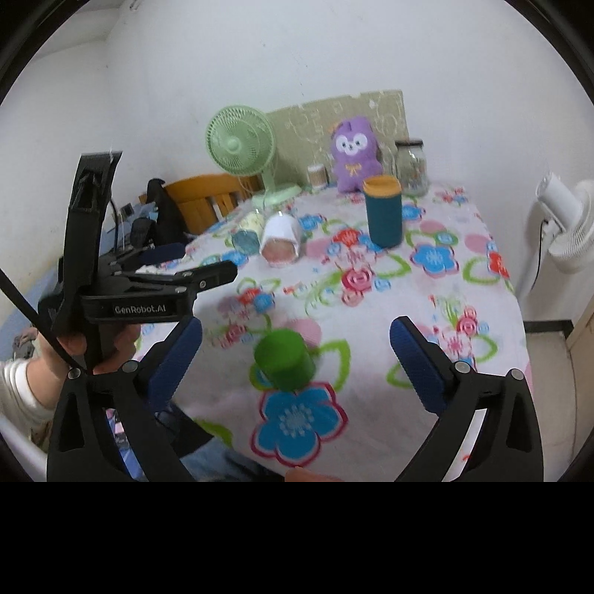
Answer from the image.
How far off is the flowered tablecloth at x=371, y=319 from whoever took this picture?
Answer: Roughly 0.252m.
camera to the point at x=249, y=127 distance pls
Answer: Roughly 0.536m.
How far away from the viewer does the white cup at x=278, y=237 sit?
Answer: Roughly 0.361m.
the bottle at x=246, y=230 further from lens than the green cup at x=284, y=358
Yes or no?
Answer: Yes.
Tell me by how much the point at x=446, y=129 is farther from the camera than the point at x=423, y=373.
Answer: Roughly 0.405m.
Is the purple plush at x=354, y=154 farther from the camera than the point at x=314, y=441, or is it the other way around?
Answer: The purple plush at x=354, y=154.
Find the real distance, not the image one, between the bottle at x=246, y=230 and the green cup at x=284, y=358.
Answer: Roughly 0.285m.
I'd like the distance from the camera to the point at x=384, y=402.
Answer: Roughly 0.163m.
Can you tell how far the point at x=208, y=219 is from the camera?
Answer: Roughly 1.079m.
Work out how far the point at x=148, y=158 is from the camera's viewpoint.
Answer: Roughly 1.049m.
